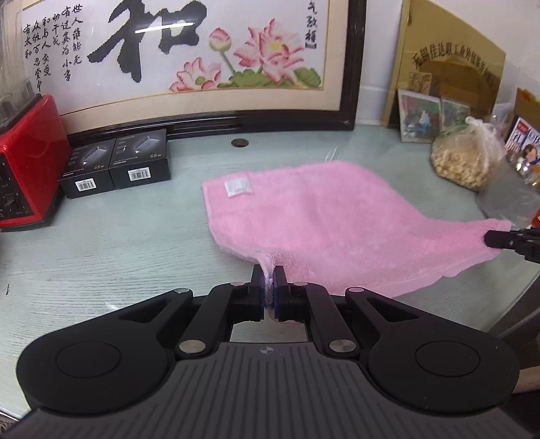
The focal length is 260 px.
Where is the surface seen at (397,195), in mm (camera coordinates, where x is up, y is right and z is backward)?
(41, 224, -417)

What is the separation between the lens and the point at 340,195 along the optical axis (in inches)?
16.03

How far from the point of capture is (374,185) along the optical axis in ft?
1.41

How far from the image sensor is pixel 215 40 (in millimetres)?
409

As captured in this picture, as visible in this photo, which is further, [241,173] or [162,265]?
[241,173]

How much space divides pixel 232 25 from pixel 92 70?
29.9 cm

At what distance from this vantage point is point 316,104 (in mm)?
543

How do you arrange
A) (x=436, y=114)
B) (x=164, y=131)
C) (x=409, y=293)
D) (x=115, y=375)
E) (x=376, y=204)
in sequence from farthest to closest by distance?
(x=436, y=114), (x=164, y=131), (x=376, y=204), (x=409, y=293), (x=115, y=375)

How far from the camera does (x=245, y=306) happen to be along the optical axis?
9.8 centimetres

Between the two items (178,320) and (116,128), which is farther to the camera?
(116,128)

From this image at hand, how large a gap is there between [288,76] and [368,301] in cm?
52.3

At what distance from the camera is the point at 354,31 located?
44.1cm

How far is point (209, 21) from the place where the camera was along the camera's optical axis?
0.38 metres

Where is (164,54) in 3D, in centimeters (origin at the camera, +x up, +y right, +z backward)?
(31.8, -20.6, -39.7)

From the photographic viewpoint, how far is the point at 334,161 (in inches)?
18.56

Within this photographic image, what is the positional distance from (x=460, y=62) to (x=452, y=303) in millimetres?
746

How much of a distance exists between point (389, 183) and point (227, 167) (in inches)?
12.47
